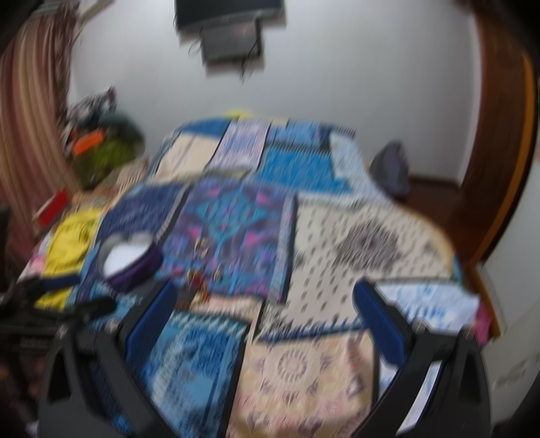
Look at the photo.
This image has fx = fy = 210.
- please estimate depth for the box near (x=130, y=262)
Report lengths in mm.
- It's 240 millimetres away.
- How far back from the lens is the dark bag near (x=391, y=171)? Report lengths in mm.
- Maybe 1208 millimetres.
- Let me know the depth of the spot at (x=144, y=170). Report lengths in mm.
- Roughly 966 millimetres.
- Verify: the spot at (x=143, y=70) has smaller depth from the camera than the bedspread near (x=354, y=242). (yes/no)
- No.
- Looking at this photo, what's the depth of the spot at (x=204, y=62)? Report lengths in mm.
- 1062 millimetres or so.
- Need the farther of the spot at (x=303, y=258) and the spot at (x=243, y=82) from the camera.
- The spot at (x=243, y=82) is the farther one.
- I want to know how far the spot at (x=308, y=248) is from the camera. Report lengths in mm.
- Close to 286 millimetres.
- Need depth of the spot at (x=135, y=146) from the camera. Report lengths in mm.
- Depth: 1562 millimetres.
